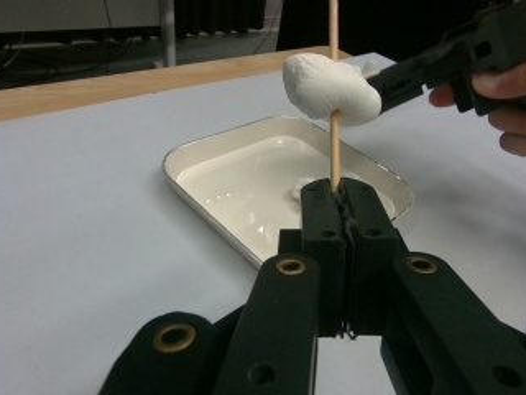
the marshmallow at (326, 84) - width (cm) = 1.4
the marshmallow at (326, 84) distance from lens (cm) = 8.6
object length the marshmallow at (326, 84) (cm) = 2.6
